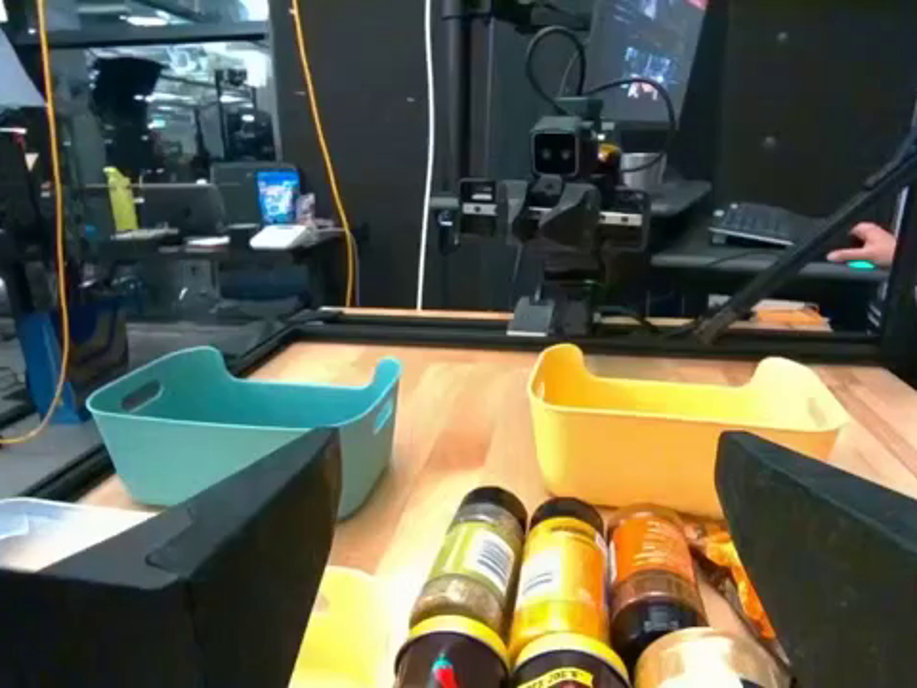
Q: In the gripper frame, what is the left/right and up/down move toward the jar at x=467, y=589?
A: 0.7 cm to the left; 15.4 cm down.
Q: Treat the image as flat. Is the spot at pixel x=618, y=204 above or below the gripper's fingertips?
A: Above.
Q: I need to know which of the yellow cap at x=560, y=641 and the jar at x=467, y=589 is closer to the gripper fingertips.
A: The yellow cap.
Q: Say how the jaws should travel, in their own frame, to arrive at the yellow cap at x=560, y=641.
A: 3.2 cm to the right; 14.7 cm down; 10.5 cm forward.
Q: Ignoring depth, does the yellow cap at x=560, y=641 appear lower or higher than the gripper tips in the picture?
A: Lower.
